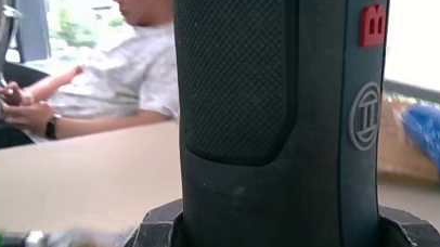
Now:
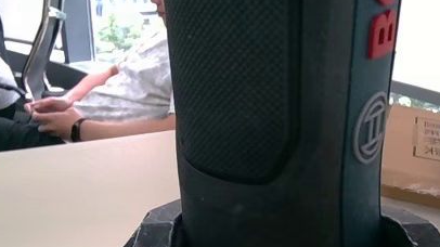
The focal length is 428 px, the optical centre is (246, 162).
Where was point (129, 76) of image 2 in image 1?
[95, 75]
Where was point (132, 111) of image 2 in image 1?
[101, 109]
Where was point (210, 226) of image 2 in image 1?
on the gripper
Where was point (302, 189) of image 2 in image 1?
moved
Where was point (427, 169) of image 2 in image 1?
[382, 149]
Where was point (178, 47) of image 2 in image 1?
on the gripper
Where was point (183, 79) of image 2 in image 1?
on the gripper
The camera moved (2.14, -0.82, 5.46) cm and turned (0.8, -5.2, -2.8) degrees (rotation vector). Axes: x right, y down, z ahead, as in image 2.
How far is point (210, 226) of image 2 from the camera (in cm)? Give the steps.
In image 1: it moves with the camera, so can't triangulate
Estimated depth ≈ 7.1 cm
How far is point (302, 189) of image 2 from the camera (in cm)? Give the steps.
In image 1: it moved, so can't triangulate
Estimated depth ≈ 6.3 cm
